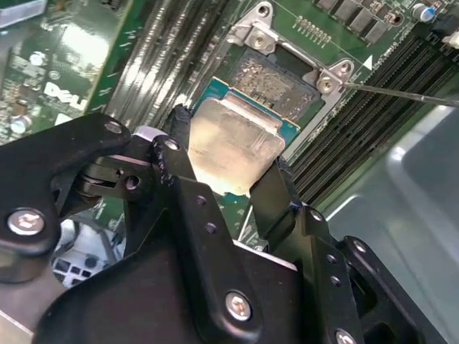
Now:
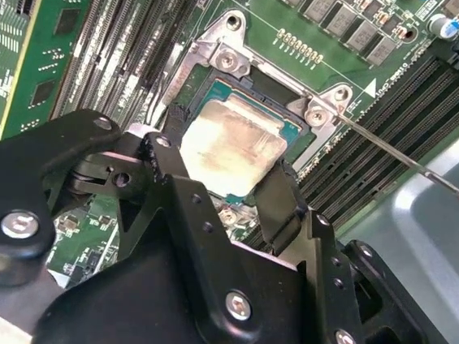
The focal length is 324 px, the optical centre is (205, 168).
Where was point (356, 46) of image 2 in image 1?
[357, 29]
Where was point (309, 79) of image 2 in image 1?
[320, 56]
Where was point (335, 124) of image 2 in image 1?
[340, 91]
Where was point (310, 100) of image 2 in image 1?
[321, 71]
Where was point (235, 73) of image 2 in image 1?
[264, 51]
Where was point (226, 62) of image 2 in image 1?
[257, 42]
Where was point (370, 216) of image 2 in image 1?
[367, 172]
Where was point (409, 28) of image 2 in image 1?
[397, 15]
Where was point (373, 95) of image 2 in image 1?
[370, 68]
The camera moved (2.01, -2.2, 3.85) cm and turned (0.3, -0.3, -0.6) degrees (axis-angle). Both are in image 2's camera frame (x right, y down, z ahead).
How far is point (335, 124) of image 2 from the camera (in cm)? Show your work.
Same point in image 1: (340, 91)
Lens distortion: small
Corrected for the turn = (340, 91) rotated by (-0.3, 0.3, 0.6) degrees = (343, 94)
Parallax in y = 94 − 124 = -30 px
Pixels from centre = 94 − 168 = -74 px
Depth = (focal length × move down − pixels from centre × move ahead) / parallax = (324 × (-2.2) − (-74) × 3.85) / (-30) = (-712.8 − (-284.9)) / (-30) = -427.9 / (-30) = 14.3 cm
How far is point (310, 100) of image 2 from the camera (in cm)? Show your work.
Same point in image 1: (321, 71)
Lens distortion: small
Corrected for the turn = (321, 71) rotated by (-0.3, 0.3, 0.6) degrees = (324, 74)
Parallax in y = 74 − 100 = -26 px
Pixels from centre = 74 − 168 = -94 px
Depth = (focal length × move down − pixels from centre × move ahead) / parallax = (324 × (-2.2) − (-94) × 3.85) / (-26) = (-712.8 − (-361.9)) / (-26) = -350.9 / (-26) = 13.5 cm
